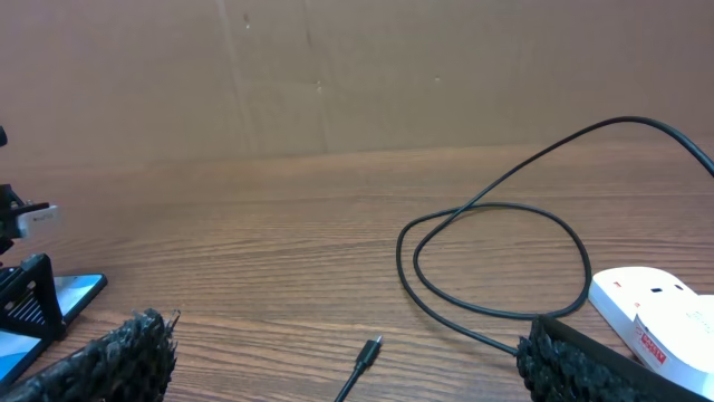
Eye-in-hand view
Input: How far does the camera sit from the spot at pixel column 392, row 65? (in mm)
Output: Somewhere near 566 millimetres.
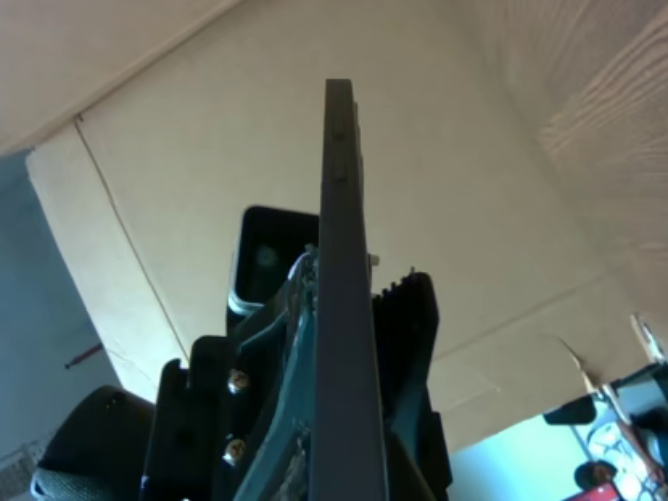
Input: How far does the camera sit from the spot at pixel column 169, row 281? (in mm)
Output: Somewhere near 902 millimetres.
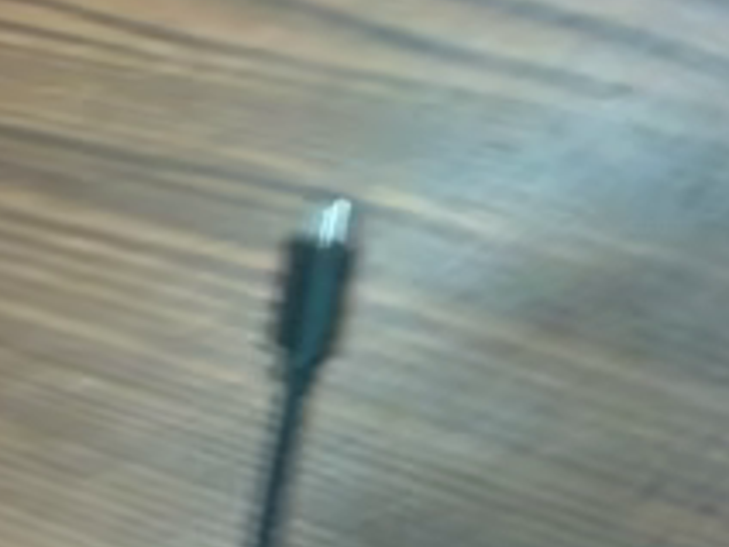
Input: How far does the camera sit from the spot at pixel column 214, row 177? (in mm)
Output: Somewhere near 203 millimetres.
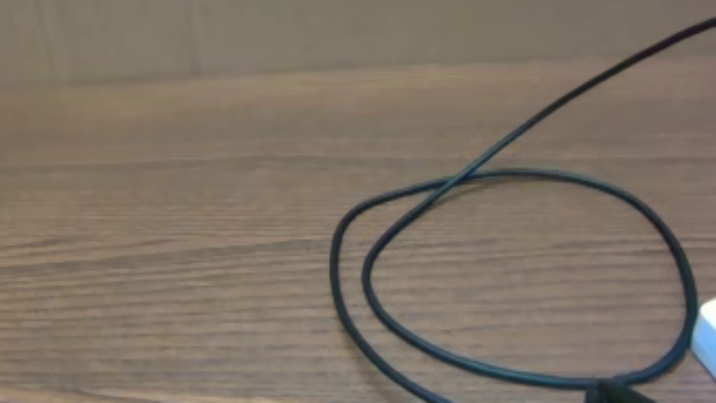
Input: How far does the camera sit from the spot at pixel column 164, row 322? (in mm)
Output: Somewhere near 358 millimetres.
